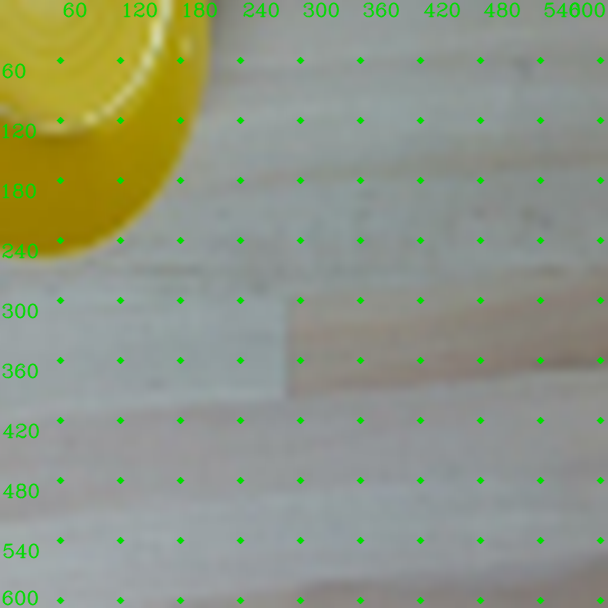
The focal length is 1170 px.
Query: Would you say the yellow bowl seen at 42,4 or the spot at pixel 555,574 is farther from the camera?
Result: spot at pixel 555,574
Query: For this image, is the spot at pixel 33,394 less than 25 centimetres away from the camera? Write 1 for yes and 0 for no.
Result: 0
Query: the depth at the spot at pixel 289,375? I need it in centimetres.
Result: 48.6
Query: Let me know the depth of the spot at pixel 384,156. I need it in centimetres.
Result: 45.6
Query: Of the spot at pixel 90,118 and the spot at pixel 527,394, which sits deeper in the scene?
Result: spot at pixel 527,394
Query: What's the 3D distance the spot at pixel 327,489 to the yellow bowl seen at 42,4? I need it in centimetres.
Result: 19.4
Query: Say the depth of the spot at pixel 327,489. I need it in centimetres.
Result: 50.7
